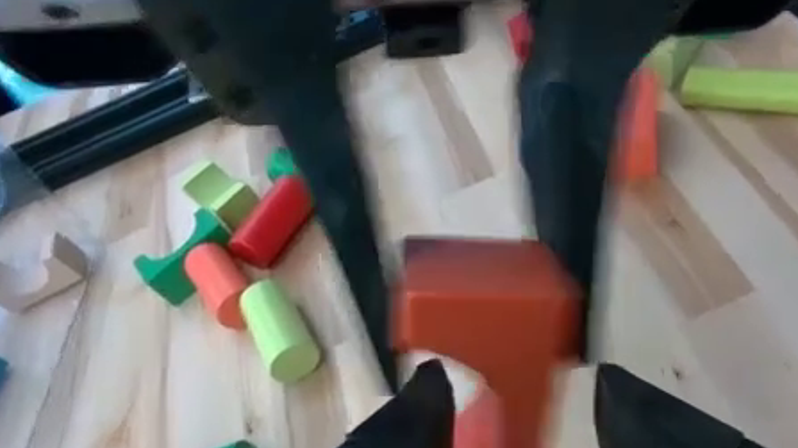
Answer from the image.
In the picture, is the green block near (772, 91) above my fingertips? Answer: Yes.
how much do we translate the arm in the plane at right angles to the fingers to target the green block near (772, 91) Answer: Right: 0.168 m; up: 0.052 m.
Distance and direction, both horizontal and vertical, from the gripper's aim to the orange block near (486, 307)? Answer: Left: 0.007 m; up: 0.020 m.
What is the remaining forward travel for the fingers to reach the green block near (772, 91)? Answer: 0.264 m.
